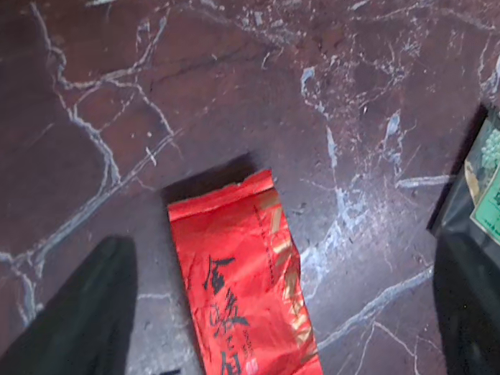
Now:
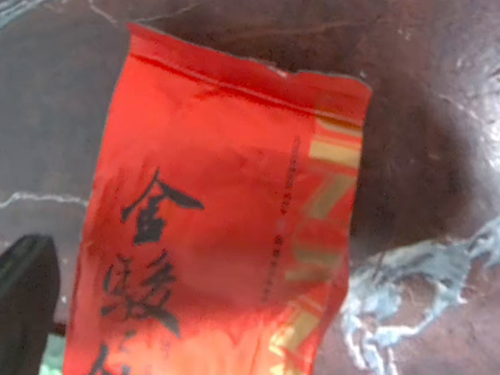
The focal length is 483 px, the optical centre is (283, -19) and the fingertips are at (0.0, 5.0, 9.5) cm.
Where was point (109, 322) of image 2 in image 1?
[219, 339]
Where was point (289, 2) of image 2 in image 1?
[233, 156]
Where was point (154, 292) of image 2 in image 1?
[231, 310]
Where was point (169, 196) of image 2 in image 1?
[220, 264]
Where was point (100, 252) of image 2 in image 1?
[201, 308]
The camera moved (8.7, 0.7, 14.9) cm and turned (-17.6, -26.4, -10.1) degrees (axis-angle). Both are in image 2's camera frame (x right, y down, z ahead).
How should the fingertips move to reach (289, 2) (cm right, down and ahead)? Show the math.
In image 1: (233, 156)
Lens distortion: small
Without the rotation = (233, 156) rotated by (17.6, 26.4, 10.1) degrees = (443, 12)
Parallax in x = 443 − 289 = 154 px
Pixels from centre = 443 − 283 = 160 px
Depth = (focal length × move right − pixels from centre × move ahead) ÷ parallax = (483 × 8.7 − 160 × 14.9) ÷ 154 = (4202.1 − 2384) ÷ 154 = 1818.1 ÷ 154 = 11.8 cm
Right of the camera = (x − centre x) × depth ÷ focal length = (289 − 283) × 11.8 ÷ 483 = 0.1 cm
Down from the camera = (y − centre y) × depth ÷ focal length = (2 − (-19)) × 11.8 ÷ 483 = 0.5 cm
From the fingertips = (right, down, depth) − fingertips = (0.1, 0.5, 11.8) − (0.0, 5.0, 9.5) = (0.1, -4.5, 2.3) cm
Between the fingers? no
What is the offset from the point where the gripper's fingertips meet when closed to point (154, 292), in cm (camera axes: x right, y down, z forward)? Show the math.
In image 1: (231, 310)
Lens distortion: small
Without the rotation = (231, 310) rotated by (17.6, 26.4, 10.1) degrees = (412, 138)
Parallax in x = 412 − 154 = 258 px
Pixels from centre = 412 − 283 = 129 px
Depth = (focal length × move right − pixels from centre × move ahead) ÷ parallax = (483 × 8.7 − 129 × 14.9) ÷ 258 = (4202.1 − 1922.1) ÷ 258 = 2280 ÷ 258 = 8.8 cm
Right of the camera ≈ -2.4 cm
Down from the camera ≈ 5.3 cm
From the fingertips = (right, down, depth) − fingertips = (-2.4, 5.3, 8.8) − (0.0, 5.0, 9.5) = (-2.4, 0.3, -0.7) cm
Between the fingers? maybe
